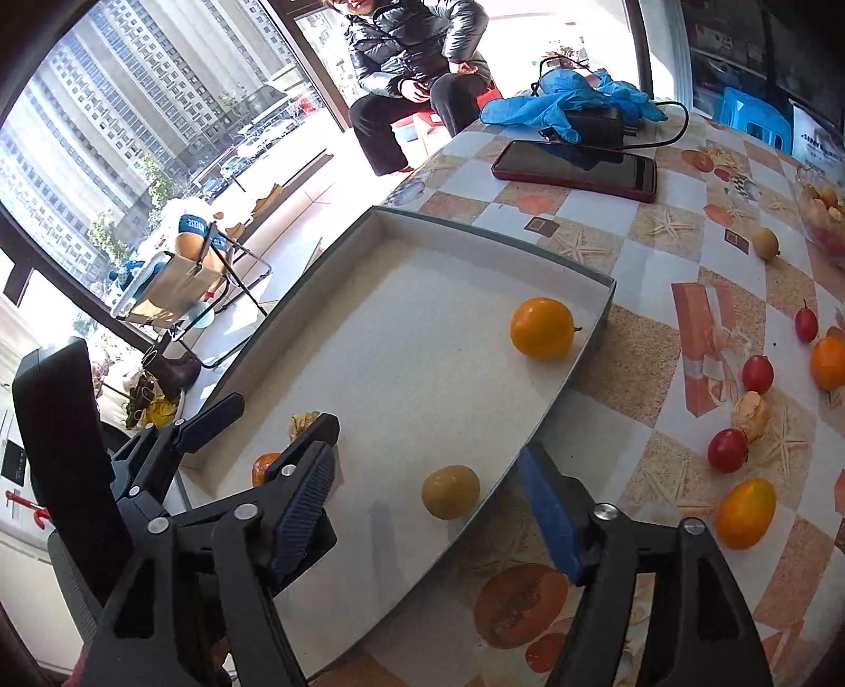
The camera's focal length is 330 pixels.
### How far would I have to move to get from the tan round fruit seen at x=451, y=492 to the phone seen at x=575, y=168 in a straight line? [inches] Reply in plain English.
Straight line: 11.4 inches.

### How much is the width of the tan round fruit? [inches] Reply in plain English.
I'd estimate 1.1 inches.

### In terms of depth, which comes first from the camera: the orange or the phone? Reply in plain English.
the orange

